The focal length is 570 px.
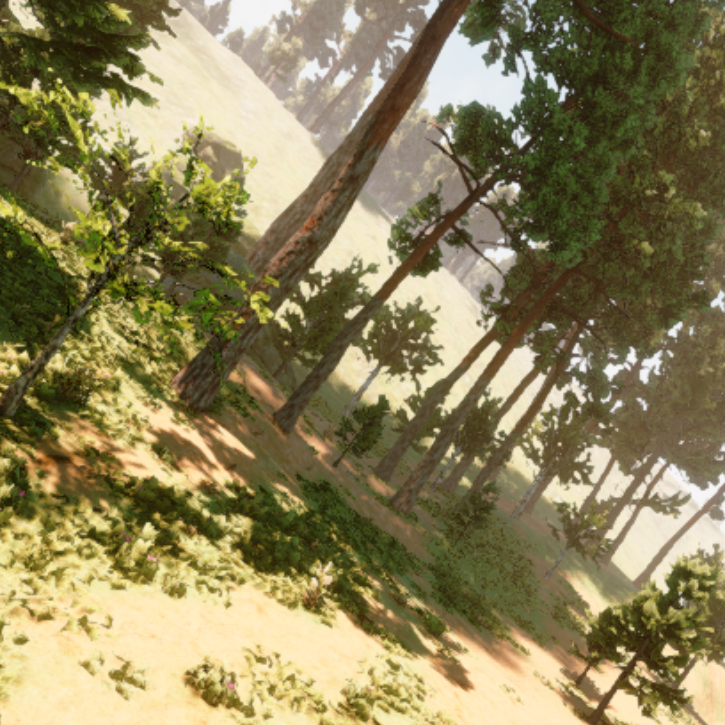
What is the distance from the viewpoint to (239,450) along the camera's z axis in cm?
1593

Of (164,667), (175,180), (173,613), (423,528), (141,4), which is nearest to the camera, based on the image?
(164,667)

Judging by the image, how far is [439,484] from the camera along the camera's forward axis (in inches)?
1550

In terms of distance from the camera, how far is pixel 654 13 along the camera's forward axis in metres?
21.4

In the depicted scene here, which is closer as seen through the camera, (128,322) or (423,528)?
(128,322)

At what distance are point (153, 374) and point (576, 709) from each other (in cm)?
1639

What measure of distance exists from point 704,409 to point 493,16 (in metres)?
34.5

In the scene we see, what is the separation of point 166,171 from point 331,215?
2872 centimetres

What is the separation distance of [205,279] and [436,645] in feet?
79.6

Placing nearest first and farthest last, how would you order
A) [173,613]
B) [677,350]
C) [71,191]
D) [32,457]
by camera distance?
[173,613] → [32,457] → [71,191] → [677,350]

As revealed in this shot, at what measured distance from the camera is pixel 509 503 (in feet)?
143

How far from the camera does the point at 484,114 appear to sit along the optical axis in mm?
23199

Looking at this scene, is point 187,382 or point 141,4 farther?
point 141,4

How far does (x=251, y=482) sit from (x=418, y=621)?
5.58 meters

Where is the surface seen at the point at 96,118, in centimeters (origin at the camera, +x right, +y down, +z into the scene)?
(-1979, -1810, 4759)

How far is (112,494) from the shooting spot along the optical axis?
999cm

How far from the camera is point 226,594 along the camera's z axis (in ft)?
31.4

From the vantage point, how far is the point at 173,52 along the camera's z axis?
68993 mm

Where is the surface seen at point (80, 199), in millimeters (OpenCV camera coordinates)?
(-16480, -9340, 36857)

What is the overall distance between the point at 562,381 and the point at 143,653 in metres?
35.6

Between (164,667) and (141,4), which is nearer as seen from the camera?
(164,667)

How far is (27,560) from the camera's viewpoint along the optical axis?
735 centimetres

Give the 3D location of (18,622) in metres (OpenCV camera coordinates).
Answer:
(-3.72, 2.88, 6.33)
